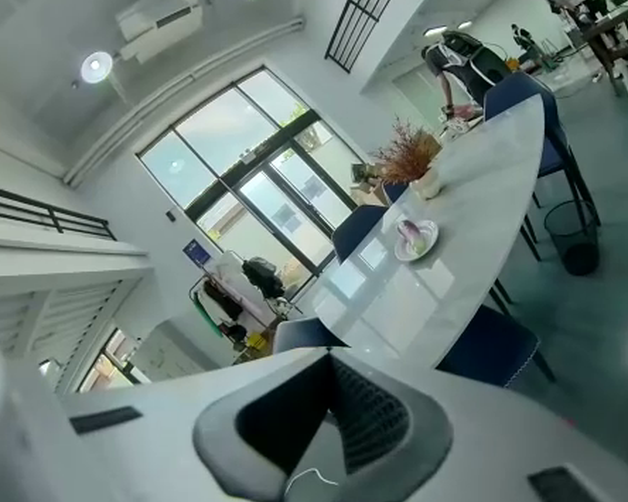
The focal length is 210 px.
What is the distance between the camera and the surface at (412, 195), in centimeters? Leave out the unit.
86
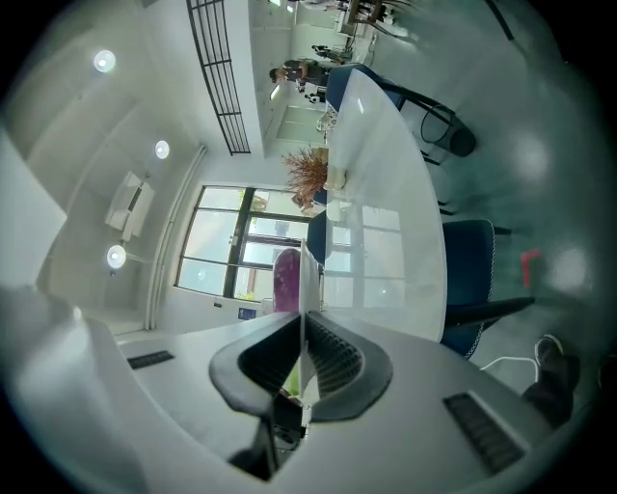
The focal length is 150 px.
What is the distance between the camera and the surface at (251, 315), in centimeters? Leave out the unit.
336
